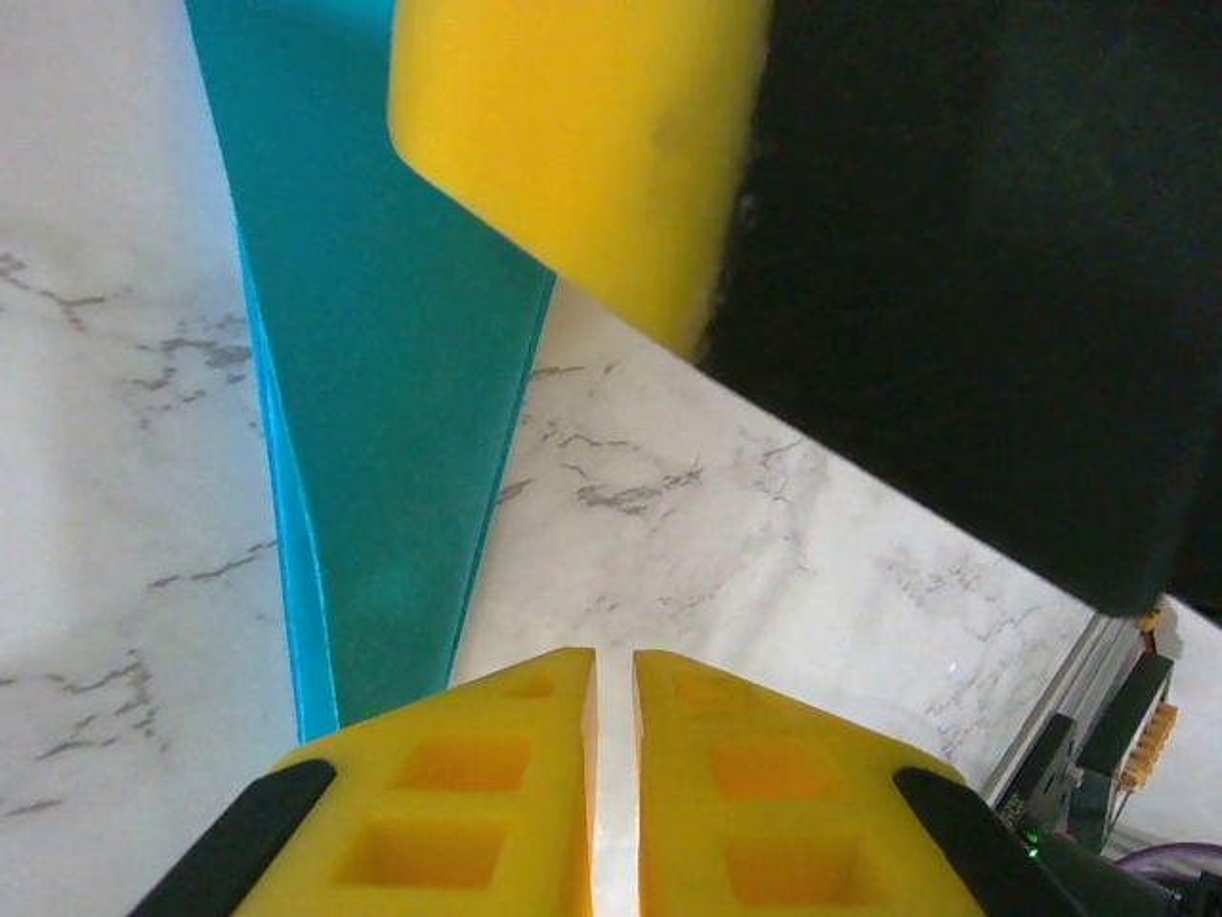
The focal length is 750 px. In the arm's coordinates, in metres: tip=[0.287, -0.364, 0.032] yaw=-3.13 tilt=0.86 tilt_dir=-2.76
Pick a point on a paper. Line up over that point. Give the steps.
Paper: pixel (380, 381)
Where the gripper would land: (513, 635)
Error right in the picture ≈ -0.020 m
Error up in the picture ≈ 0.039 m
Picture right, in the arm's axes = (cos(yaw), sin(yaw)) = (cos(-3.13), sin(-3.13)) = (-1.000, -0.012)
Picture up, in the arm's axes = (-sin(yaw), cos(yaw)) = (0.012, -1.000)
Move = error right × picture right + error up × picture up = -0.020 × (-1.000, -0.012) + 0.039 × (0.012, -1.000) = (0.020, -0.039) m
New position = tip + move = (0.287, -0.364) + (0.020, -0.039) = (0.307, -0.403) m
Distance to move = √(0.020² + (-0.039)²) = 0.044 m
Lined up before the move (within 0.02 m)? 0.044 ≥ 0.02, so no
